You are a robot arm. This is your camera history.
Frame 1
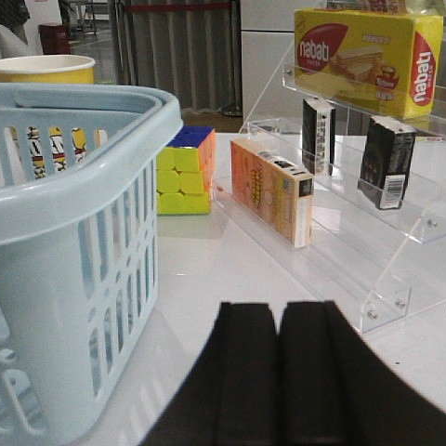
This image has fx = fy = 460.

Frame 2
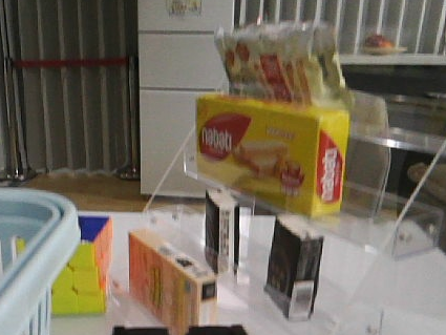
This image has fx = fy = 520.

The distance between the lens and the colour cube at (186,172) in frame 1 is 551 mm.
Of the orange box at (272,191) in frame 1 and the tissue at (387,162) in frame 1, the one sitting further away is the orange box.
